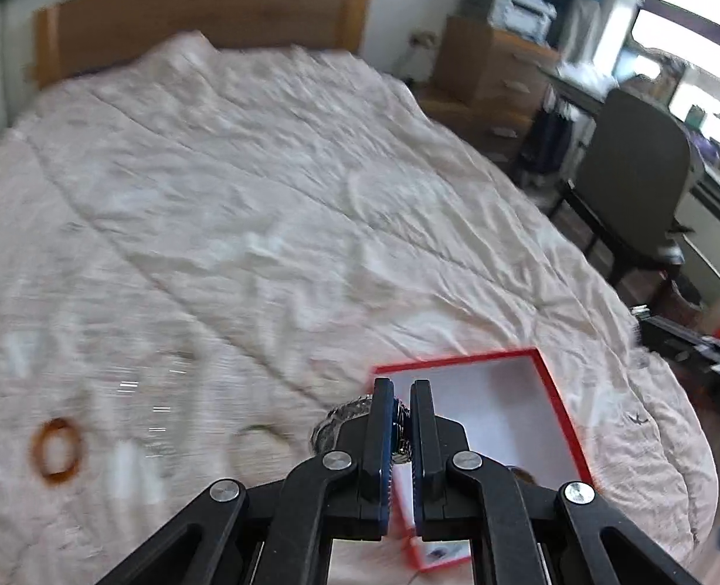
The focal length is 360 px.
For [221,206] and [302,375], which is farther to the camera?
[221,206]

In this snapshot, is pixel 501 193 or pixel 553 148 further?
pixel 553 148

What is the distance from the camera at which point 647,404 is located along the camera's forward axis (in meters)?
0.38

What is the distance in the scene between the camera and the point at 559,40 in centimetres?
136.7

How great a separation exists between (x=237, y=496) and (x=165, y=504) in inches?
11.32

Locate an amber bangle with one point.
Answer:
[57, 450]

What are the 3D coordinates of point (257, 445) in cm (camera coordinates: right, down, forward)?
(-10.2, 14.7, 31.8)

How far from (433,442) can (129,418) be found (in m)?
0.36

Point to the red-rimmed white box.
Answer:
(544, 376)

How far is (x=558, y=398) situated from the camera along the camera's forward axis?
0.35m

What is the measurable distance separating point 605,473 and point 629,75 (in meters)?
1.86

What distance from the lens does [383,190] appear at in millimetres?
661

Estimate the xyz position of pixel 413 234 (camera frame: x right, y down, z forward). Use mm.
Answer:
(86, -95, 575)

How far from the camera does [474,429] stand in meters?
0.36

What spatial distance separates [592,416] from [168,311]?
0.55 meters

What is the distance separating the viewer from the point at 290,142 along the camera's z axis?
2.465 feet

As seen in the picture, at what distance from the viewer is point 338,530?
0.07 meters

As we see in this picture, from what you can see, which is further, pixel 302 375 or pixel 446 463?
pixel 302 375

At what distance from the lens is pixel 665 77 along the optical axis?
948 mm
